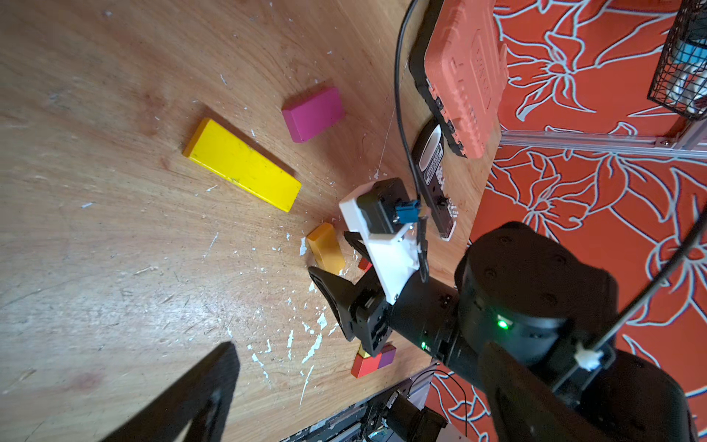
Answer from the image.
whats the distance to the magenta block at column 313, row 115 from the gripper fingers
Around 194 mm to the magenta block at column 313, row 115.

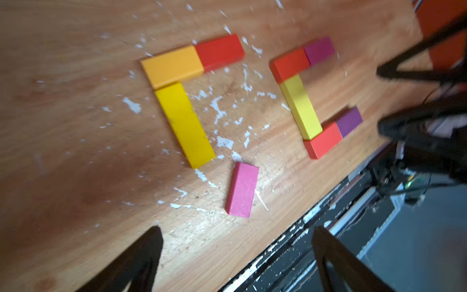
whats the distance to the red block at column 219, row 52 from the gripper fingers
Around 189 mm to the red block at column 219, row 52.

